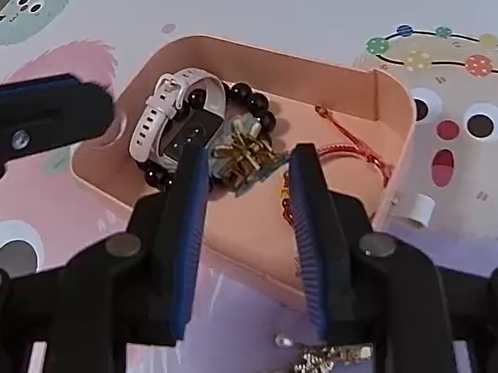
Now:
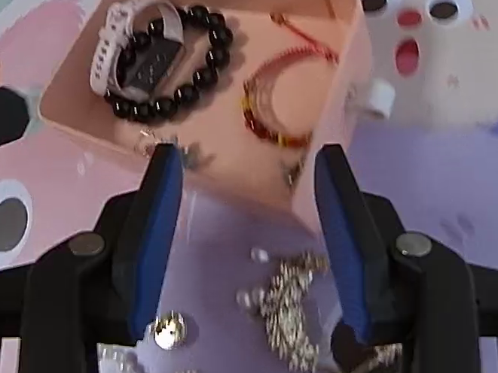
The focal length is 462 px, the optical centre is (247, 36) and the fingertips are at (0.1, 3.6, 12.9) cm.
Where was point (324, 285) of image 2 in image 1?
[342, 372]
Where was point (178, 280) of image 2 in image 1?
[197, 356]
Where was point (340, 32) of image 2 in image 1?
[384, 136]
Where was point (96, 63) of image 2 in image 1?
[140, 130]
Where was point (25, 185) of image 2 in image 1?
[38, 231]
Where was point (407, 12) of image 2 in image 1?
[446, 123]
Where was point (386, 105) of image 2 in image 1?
[425, 216]
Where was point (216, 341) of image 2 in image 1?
out of view
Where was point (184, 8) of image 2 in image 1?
[230, 85]
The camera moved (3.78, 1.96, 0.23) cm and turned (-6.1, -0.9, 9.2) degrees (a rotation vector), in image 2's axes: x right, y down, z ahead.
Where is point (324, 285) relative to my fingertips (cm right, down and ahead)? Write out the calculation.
In image 1: (342, 372)
Lens distortion: too large to triangulate
Estimated depth ≈ 18.9 cm
Right of the camera ≈ 3.5 cm
Down from the camera ≈ 11.5 cm
Offset = (right, down, depth) − fingertips = (3.5, 11.5, 18.9) − (0.1, 3.6, 12.9) = (3.4, 7.9, 6.0) cm
Between the fingers? no
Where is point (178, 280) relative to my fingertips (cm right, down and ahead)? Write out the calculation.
In image 1: (197, 356)
Lens distortion: too large to triangulate
Estimated depth ≈ 21.4 cm
Right of the camera ≈ -3.6 cm
Down from the camera ≈ 12.6 cm
Offset = (right, down, depth) − fingertips = (-3.6, 12.6, 21.4) − (0.1, 3.6, 12.9) = (-3.7, 9.0, 8.5) cm
Between the fingers? no
